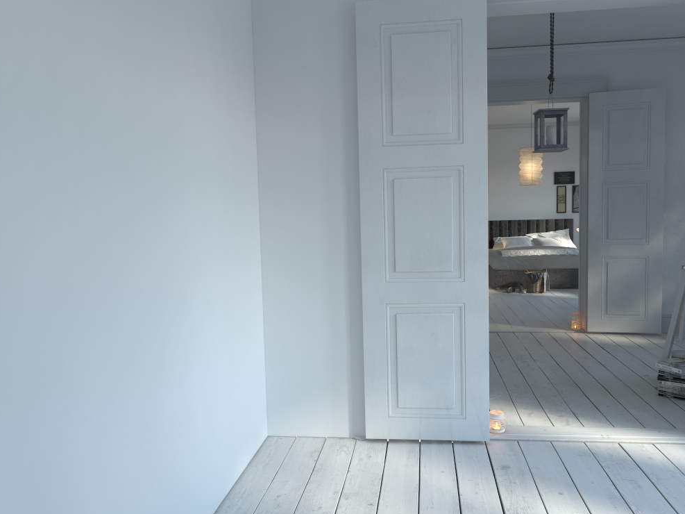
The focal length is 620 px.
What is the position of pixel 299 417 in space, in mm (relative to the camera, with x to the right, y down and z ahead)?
(-244, 909, 3482)

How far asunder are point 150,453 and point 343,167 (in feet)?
6.08

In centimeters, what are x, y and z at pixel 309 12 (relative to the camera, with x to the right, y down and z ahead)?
(-17, -130, 331)

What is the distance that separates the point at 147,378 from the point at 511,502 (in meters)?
1.64

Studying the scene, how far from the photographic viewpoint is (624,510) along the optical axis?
253 cm

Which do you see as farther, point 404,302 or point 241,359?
point 404,302

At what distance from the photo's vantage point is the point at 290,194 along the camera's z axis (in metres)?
3.39

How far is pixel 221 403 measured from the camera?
2729 millimetres

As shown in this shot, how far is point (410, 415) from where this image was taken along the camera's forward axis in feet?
10.9

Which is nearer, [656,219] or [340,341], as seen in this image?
[340,341]

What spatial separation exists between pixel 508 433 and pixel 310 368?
1159mm

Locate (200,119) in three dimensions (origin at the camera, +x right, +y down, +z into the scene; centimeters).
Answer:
(-58, -57, 255)

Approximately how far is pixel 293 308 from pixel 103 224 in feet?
5.81

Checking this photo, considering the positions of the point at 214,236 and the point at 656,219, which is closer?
the point at 214,236

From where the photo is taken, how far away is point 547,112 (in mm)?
4796

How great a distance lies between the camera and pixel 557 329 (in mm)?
6286

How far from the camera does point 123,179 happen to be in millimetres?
1886

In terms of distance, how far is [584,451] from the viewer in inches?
124

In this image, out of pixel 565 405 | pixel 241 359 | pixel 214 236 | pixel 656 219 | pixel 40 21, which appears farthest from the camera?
pixel 656 219

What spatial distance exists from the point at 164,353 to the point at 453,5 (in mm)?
2233

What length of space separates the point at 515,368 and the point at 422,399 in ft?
5.92

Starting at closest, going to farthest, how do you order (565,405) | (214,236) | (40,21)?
(40,21) → (214,236) → (565,405)

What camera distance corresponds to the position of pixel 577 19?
514 centimetres
